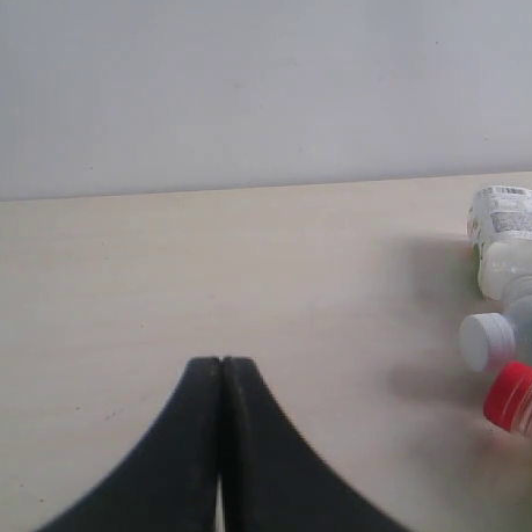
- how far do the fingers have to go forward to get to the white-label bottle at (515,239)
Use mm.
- 342 millimetres.
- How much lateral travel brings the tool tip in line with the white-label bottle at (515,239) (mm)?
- Right 239 millimetres.
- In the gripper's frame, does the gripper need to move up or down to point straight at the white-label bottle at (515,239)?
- Down.
